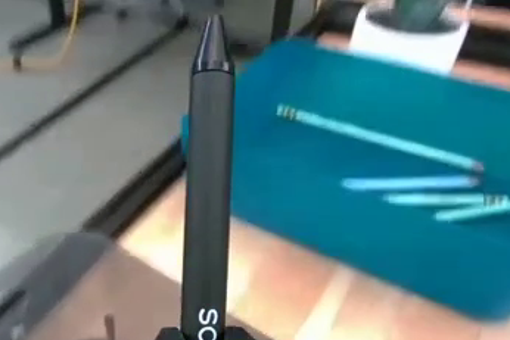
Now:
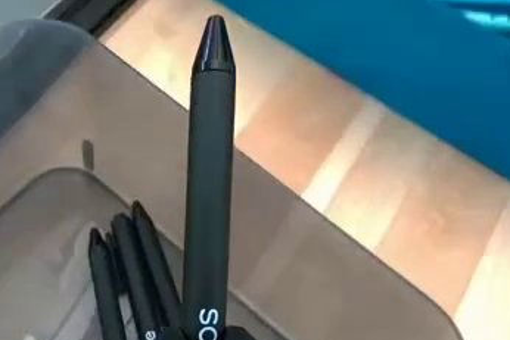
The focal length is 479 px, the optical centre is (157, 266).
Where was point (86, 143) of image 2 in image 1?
[108, 317]
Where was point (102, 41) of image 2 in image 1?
[119, 243]
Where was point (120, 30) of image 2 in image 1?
[133, 234]
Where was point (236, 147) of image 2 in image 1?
[232, 312]
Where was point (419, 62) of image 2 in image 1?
[367, 234]
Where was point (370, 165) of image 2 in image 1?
[349, 318]
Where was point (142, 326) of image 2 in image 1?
out of view
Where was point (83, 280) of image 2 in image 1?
out of view
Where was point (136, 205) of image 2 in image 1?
out of view
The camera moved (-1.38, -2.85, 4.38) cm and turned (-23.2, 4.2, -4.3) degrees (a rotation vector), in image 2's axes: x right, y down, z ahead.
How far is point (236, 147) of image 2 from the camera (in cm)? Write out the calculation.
In image 1: (232, 312)
Lens distortion: small
Corrected for the turn = (232, 312) rotated by (23.2, -4.2, 4.3) degrees = (202, 118)
Shift in x = 202 - 236 = -34 px
Pixels from centre = 202 - 157 = 45 px
Depth = (focal length * move right - pixels from centre * move ahead) / shift = (479 * (-1.38) - 45 * 4.38) / (-34) = (-661.02 - 197.1) / (-34) = -858.12 / (-34) = 25.2 cm
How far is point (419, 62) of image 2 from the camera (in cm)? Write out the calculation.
In image 1: (367, 234)
Lens distortion: small
Corrected for the turn = (367, 234) rotated by (23.2, -4.2, 4.3) degrees = (356, 43)
Shift in x = 356 - 419 = -63 px
Pixels from centre = 356 - 157 = 199 px
Depth = (focal length * move right - pixels from centre * move ahead) / shift = (479 * (-1.38) - 199 * 4.38) / (-63) = (-661.02 - 871.62) / (-63) = -1532.64 / (-63) = 24.3 cm
